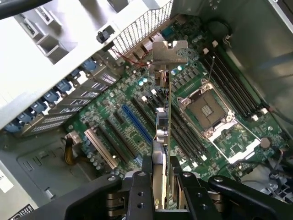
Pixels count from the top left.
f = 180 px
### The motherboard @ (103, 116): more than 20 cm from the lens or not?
Yes.

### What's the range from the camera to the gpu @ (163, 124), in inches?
Approx. 6 in.

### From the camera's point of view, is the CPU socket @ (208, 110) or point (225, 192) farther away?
The CPU socket @ (208, 110).

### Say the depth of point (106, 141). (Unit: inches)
Approx. 13 in.

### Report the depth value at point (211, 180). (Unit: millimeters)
Approx. 102 mm.

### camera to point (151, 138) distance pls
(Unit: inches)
Approx. 13 in.

